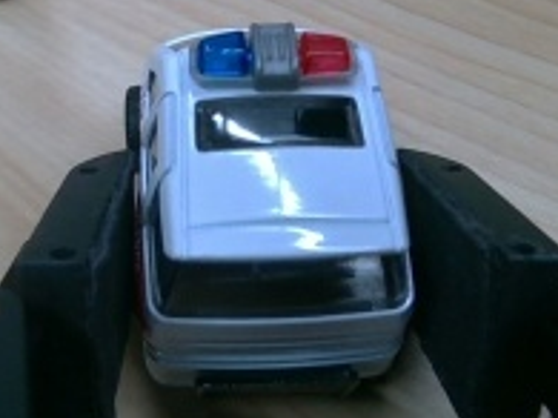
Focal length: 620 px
1. Distance between pixel column 396, row 410 and the white toy police car at column 273, row 198 please
(Unit: inches) Answer in JSON.
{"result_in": 1.9}
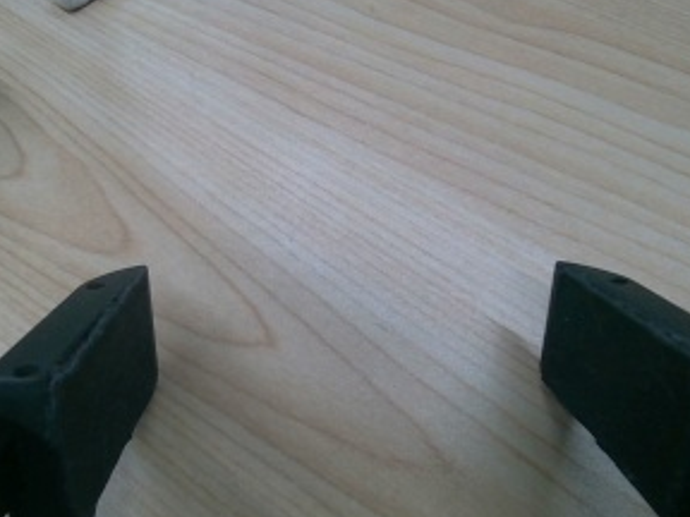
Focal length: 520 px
2. Distance between pixel column 477, row 51 and pixel column 29, row 10 please
(Unit: inches) Answer in JSON.
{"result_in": 5.3}
